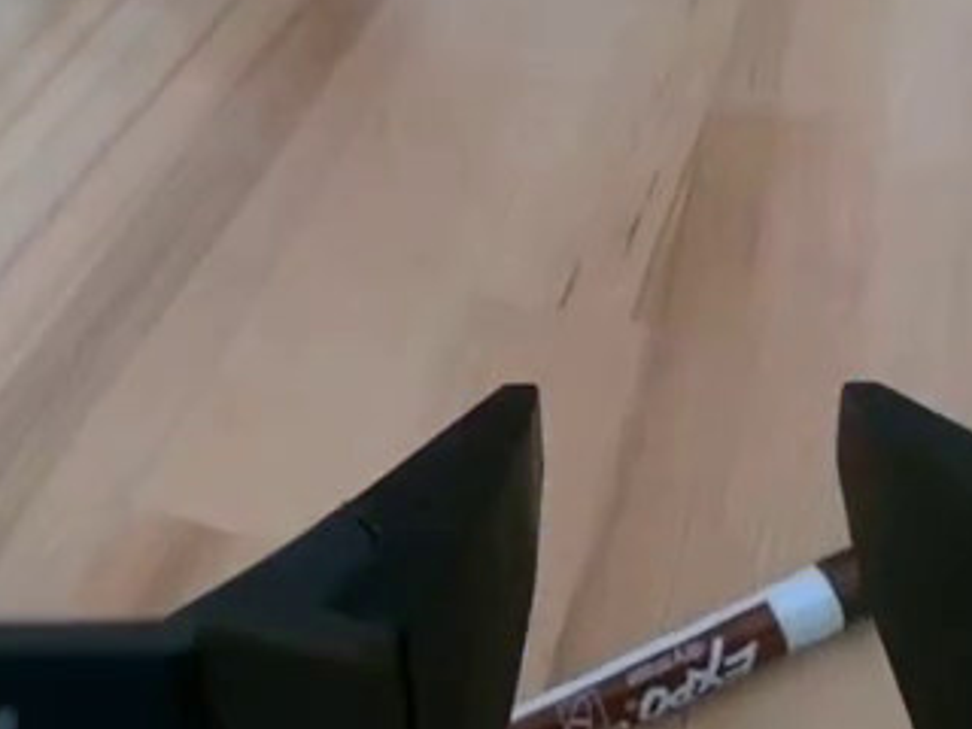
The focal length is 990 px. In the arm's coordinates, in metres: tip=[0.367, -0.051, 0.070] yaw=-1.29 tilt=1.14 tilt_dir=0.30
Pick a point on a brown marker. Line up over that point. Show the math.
Brown marker: at (779, 621)
Where the gripper would land: (695, 689)
Error right in the picture ~ 0.014 m
Error up in the picture ~ 0.010 m
Picture right, in the arm's axes = (cos(yaw), sin(yaw)) = (cos(-1.29), sin(-1.29)) = (0.277, -0.961)
Picture up, in the arm's axes = (-sin(yaw), cos(yaw)) = (0.961, 0.277)
Move = error right * picture right + error up * picture up = 0.014 * (0.277, -0.961) + 0.010 * (0.961, 0.277) = (0.013, -0.011) m
Target = tip + move = (0.367, -0.051) + (0.013, -0.011) = (0.380, -0.062) m
Length of the move = sqrt(0.013**2 + (-0.011)**2) = 0.017 m
Already lined up (within 0.02 m)? 0.017 < 0.02, so yes
